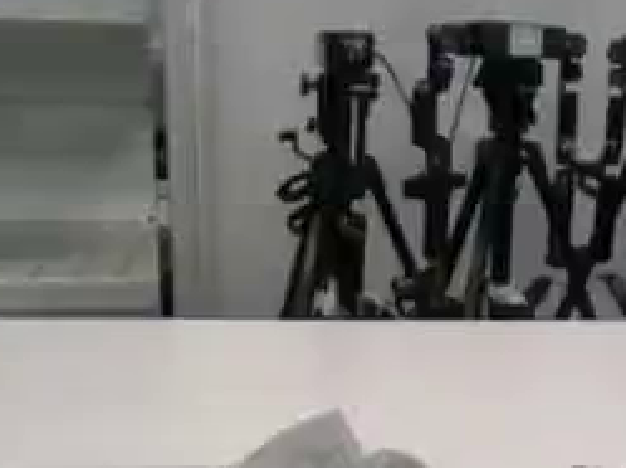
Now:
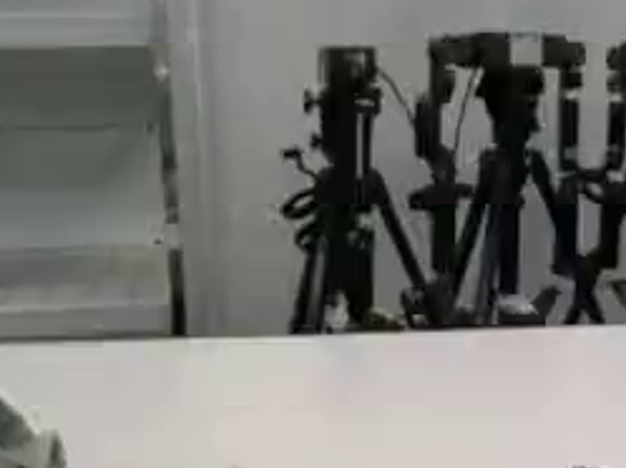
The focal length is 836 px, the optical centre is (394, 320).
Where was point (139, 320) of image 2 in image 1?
[129, 297]
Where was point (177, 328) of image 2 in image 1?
[166, 306]
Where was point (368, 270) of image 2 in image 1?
[359, 255]
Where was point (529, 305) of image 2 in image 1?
[519, 296]
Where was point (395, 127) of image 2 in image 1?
[392, 113]
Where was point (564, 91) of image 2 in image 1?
[563, 84]
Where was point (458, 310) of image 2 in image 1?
[449, 300]
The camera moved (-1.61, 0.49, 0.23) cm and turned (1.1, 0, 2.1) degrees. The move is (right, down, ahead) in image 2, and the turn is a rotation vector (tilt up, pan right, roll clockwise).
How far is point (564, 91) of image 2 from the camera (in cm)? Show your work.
Match in image 1: (563, 84)
Lens distortion: small
With the camera's turn undone = (563, 84) rotated by (-1.1, 0, -2.1) degrees = (554, 95)
Disparity in x = 554 - 564 = -10 px
Pixels from centre = 554 - 394 = 160 px
Depth = (focal length × move right - pixels from centre × move ahead) / disparity = (836 × (-1.61) - 160 × 0.23) / (-10) = (-1345.96 - 36.8) / (-10) = -1382.76 / (-10) = 138.3 cm
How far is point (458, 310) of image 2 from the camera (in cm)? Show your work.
Match in image 1: (449, 300)
Lens distortion: small
With the camera's turn undone = (449, 300) rotated by (-1.1, 0, -2.1) degrees = (449, 314)
Disparity in x = 449 - 458 = -9 px, too small to triangulate
Depth ≈ 128.6 cm
